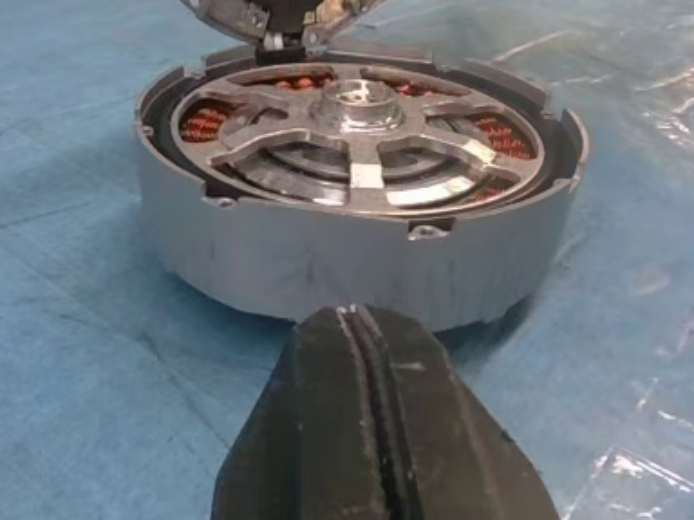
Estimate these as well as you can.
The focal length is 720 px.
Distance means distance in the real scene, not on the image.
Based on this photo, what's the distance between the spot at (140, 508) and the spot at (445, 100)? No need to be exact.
I get 103 mm.
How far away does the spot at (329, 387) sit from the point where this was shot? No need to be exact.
That's 75 mm.
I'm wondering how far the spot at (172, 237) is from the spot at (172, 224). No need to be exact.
3 mm or so.
